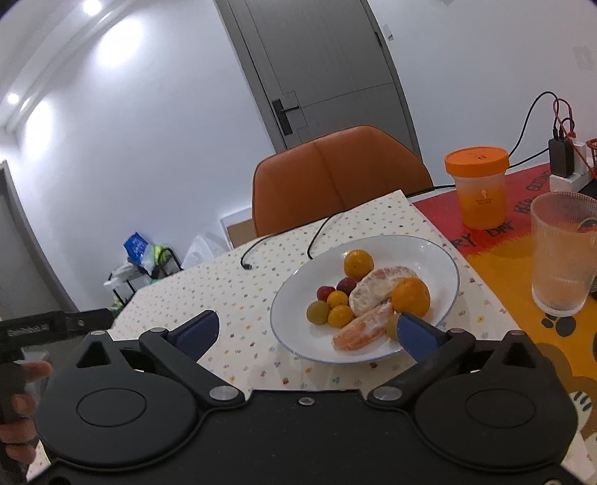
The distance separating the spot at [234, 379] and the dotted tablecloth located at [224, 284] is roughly 0.24 meters.
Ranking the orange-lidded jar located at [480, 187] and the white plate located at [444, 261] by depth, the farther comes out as the orange-lidded jar.
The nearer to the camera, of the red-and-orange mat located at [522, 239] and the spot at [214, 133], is the red-and-orange mat located at [522, 239].
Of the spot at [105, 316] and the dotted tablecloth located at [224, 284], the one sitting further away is the dotted tablecloth located at [224, 284].
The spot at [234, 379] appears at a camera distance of 0.28 meters.
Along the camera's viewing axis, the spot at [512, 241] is 0.31 meters out.
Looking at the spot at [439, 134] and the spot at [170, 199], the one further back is the spot at [170, 199].
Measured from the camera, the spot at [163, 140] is 1.61 meters away.
